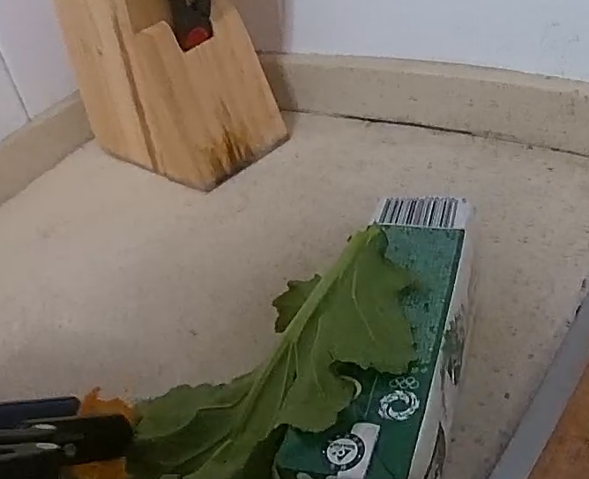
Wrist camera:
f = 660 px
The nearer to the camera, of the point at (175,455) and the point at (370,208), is the point at (175,455).
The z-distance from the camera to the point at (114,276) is 369 millimeters.
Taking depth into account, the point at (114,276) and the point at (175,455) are 162 millimeters apart.
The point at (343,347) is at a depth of 192 millimeters.
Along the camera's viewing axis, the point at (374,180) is 384 millimeters out.
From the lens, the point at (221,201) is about 406 millimeters away.
